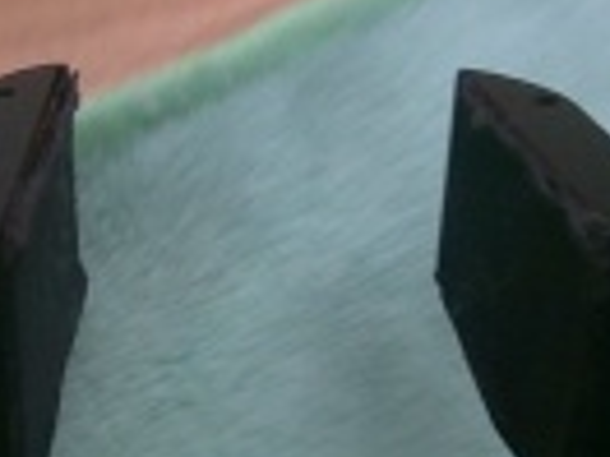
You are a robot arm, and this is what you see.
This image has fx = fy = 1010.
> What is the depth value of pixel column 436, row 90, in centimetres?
13.9 centimetres.
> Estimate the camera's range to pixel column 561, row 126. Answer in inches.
3.4 inches.
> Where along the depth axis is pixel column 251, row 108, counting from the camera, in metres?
0.133 metres.
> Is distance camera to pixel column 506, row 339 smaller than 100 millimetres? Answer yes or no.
Yes.
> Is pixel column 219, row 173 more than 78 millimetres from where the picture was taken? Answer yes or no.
Yes.
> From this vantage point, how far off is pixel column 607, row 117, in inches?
5.7 inches.
